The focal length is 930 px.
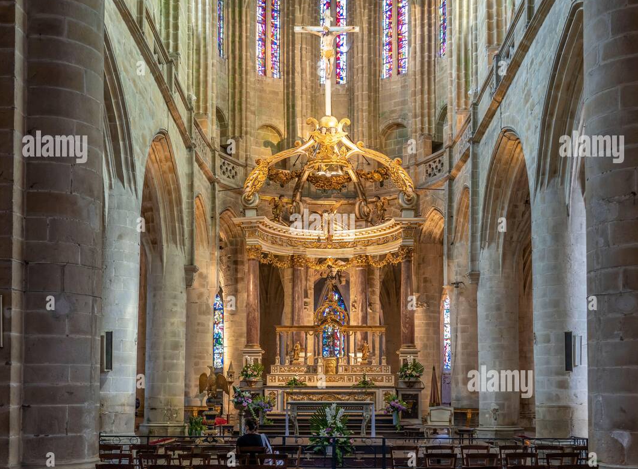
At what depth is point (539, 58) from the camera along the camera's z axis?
19500mm

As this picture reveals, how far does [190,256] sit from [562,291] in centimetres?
1193

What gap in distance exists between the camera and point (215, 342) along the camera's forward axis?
35687mm

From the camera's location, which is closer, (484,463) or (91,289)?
(91,289)

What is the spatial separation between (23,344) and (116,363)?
276 inches

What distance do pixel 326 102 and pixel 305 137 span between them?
15.4ft

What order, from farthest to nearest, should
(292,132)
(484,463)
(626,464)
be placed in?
(292,132), (484,463), (626,464)

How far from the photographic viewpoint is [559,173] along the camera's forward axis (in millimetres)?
19246

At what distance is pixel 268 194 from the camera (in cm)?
3583

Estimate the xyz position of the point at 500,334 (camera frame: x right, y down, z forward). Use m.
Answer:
(4.77, 2.63, 24.43)

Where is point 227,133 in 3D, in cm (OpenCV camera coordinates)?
(-355, -392, 3619)

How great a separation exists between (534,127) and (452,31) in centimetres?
1267

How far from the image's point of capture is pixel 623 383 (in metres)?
11.8

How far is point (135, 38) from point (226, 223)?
15314 millimetres

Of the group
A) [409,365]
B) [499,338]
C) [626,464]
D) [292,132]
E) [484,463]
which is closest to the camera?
[626,464]

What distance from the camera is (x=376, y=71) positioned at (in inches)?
1511

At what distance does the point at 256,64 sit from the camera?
37877mm

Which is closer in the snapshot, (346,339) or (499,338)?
(499,338)

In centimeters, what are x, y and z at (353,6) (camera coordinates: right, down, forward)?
(147, -958, 3932)

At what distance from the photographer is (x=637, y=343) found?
11.7 meters

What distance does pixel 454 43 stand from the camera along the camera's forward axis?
3106cm

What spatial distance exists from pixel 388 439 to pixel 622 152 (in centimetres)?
1121

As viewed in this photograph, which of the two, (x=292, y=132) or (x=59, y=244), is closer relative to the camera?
(x=59, y=244)
